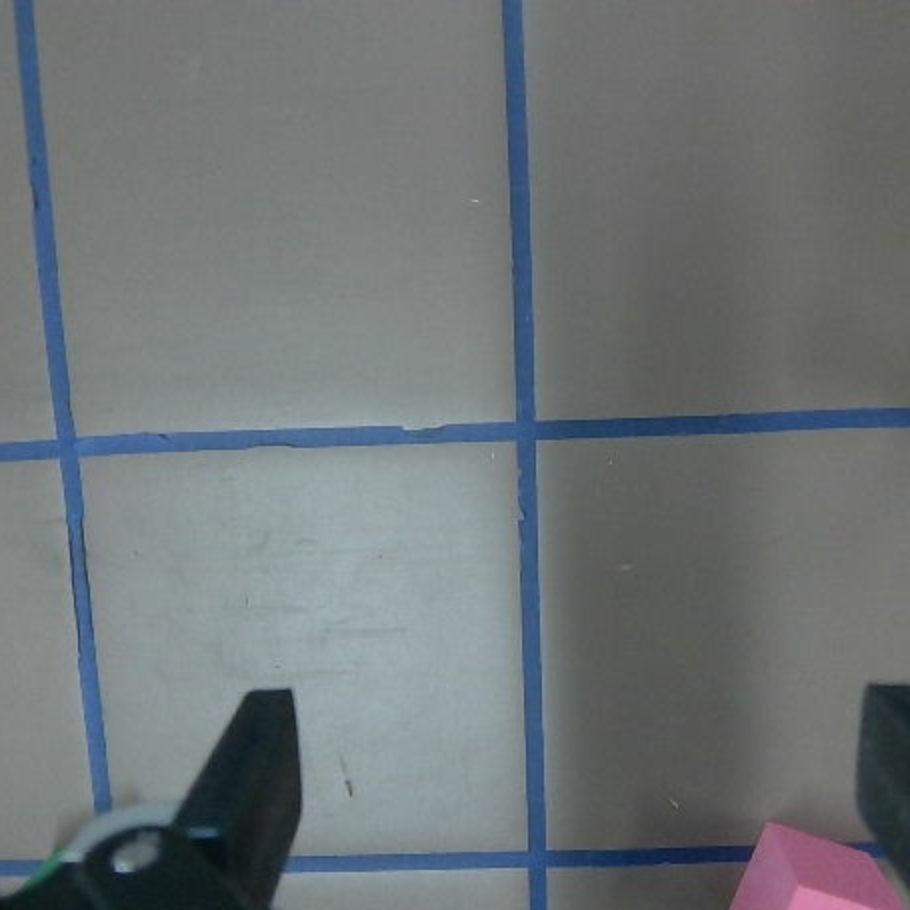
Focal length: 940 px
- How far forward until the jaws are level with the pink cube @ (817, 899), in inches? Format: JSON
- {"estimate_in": 10.1}
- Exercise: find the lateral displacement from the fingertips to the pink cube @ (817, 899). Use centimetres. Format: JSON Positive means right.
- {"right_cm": 13.2}
